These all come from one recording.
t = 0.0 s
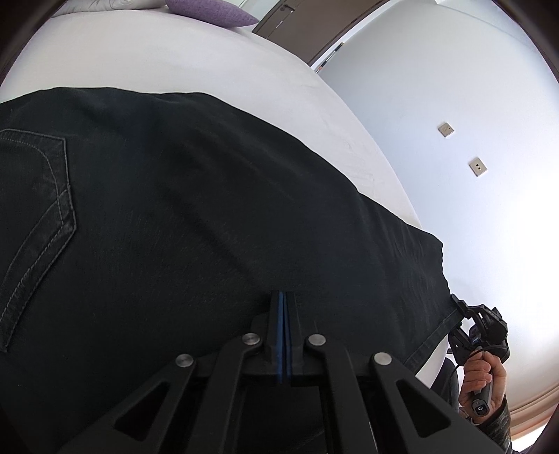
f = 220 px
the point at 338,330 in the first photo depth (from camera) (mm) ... 133
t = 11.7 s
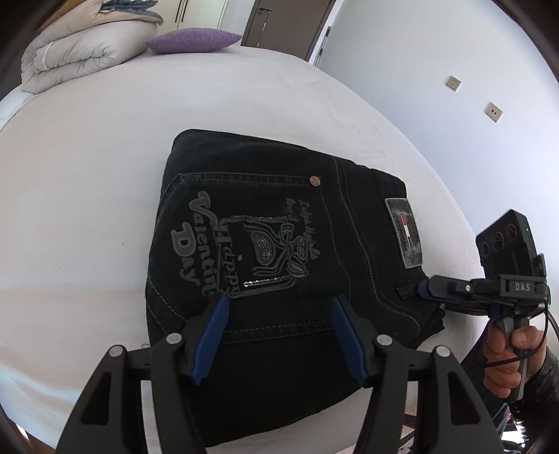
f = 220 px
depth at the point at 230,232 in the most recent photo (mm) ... 134
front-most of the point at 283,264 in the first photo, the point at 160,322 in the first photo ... point at 160,322 in the first photo
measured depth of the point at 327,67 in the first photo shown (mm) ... 1908
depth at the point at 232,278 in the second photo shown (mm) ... 123
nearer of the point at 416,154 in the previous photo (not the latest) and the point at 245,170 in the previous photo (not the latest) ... point at 245,170 in the previous photo (not the latest)
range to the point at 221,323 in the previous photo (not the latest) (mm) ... 92
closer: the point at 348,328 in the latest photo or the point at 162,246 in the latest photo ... point at 348,328 in the latest photo
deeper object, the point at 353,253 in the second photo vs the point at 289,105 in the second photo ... point at 289,105 in the second photo
